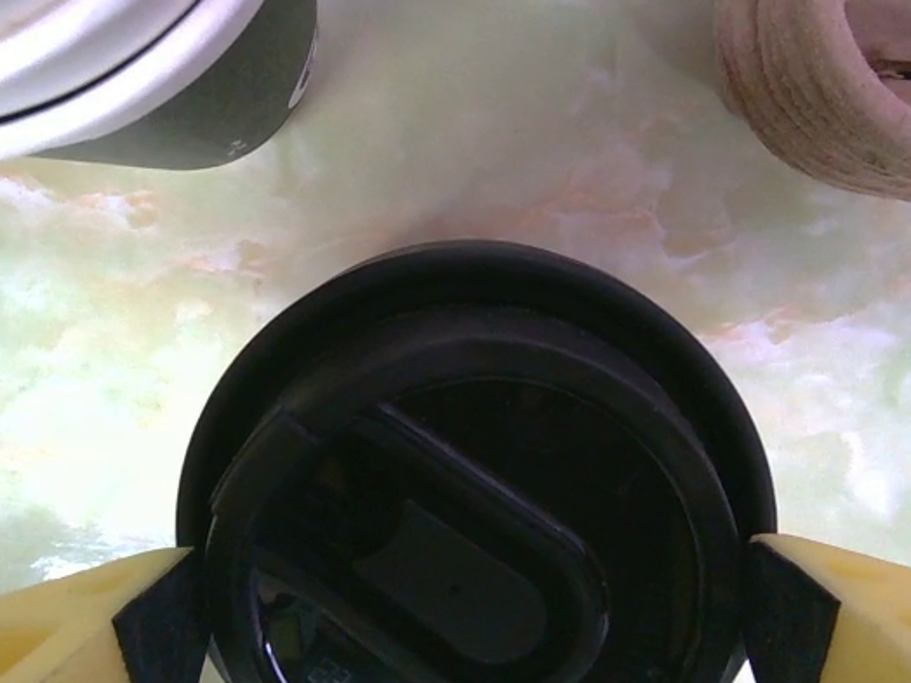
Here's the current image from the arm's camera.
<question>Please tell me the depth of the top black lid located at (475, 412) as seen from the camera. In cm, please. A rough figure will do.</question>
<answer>about 9cm</answer>
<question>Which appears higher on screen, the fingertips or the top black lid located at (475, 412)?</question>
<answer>the top black lid located at (475, 412)</answer>
